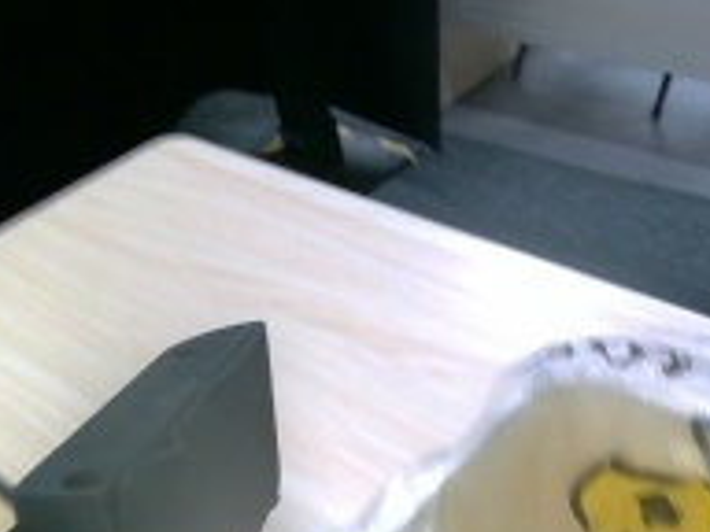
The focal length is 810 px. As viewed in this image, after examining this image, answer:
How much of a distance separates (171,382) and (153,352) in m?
0.42

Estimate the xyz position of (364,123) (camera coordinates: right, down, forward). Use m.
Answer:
(0.026, -0.267, 1.563)

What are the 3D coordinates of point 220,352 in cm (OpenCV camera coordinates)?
(-1.4, 1.0, 9.2)

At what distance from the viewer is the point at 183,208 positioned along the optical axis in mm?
610

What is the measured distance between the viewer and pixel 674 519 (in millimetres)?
221

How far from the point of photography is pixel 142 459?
72mm

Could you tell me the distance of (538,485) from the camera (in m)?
0.24

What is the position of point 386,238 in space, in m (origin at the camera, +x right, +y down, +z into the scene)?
(0.023, -0.018, 0.545)

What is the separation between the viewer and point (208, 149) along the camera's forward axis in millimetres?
672

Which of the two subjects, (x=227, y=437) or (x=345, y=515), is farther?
(x=345, y=515)

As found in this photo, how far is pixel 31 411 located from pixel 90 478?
1.420ft

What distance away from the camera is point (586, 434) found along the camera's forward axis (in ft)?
0.74

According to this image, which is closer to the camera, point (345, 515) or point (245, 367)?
point (245, 367)

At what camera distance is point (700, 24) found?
1.54m

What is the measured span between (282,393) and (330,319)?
6.1 cm

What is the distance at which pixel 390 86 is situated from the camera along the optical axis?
1502mm

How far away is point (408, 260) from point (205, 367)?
0.44 meters

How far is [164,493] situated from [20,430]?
424 mm

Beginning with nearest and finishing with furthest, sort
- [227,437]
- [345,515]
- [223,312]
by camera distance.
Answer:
1. [227,437]
2. [345,515]
3. [223,312]

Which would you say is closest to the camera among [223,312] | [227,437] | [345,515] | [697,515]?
[227,437]

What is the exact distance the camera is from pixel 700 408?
20.1 cm

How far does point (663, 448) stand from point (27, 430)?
361mm

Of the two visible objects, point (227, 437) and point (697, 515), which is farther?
point (697, 515)
